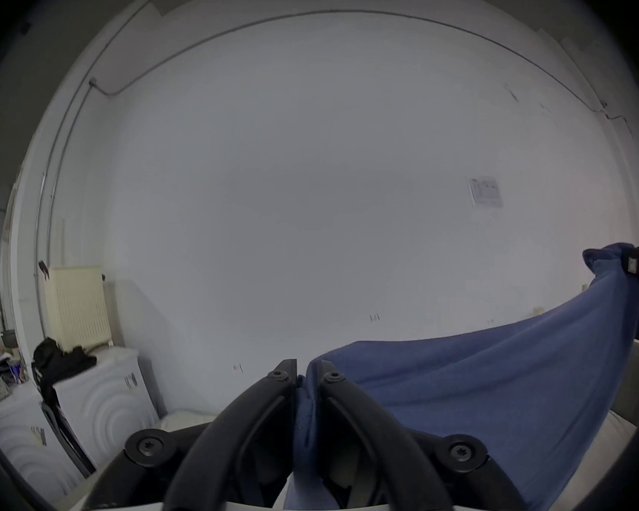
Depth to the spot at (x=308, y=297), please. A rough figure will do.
86 cm.
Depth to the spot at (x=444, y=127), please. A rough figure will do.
85 cm.
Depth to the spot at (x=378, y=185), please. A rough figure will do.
86 cm.
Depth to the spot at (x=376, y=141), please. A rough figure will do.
87 cm.
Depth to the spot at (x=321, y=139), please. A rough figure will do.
88 cm.
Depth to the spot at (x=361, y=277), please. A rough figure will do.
85 cm.
